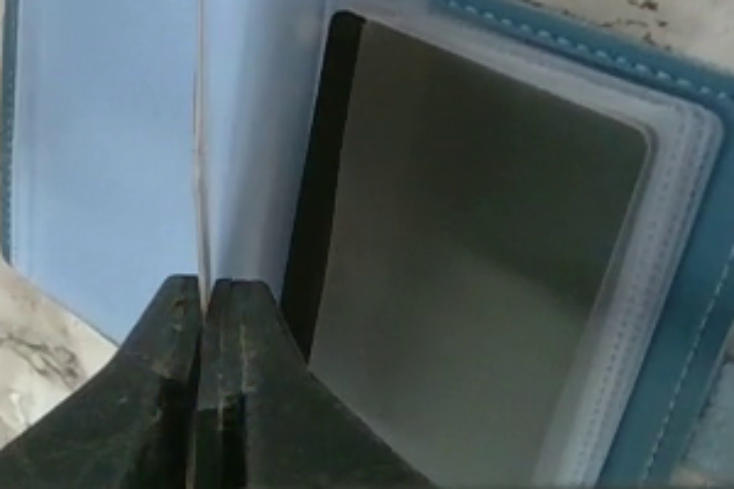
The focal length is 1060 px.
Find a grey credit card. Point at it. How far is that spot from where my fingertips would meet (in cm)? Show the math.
Where the fingertips would meet: at (216, 297), depth ≈ 14.9 cm
Grey credit card: at (468, 182), depth ≈ 16.3 cm
Forward = object depth - fingertip depth = 16.3 - 14.9 = 1.4 cm
Right of the fingertips ≈ 3.8 cm
Down from the fingertips ≈ -1.6 cm
Total distance = √(forward² + right² + down²) = √(1.4² + 3.8² + (-1.6)²) = 4.4 cm
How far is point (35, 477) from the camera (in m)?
0.078
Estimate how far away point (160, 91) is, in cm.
19.8
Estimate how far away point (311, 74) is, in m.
0.179
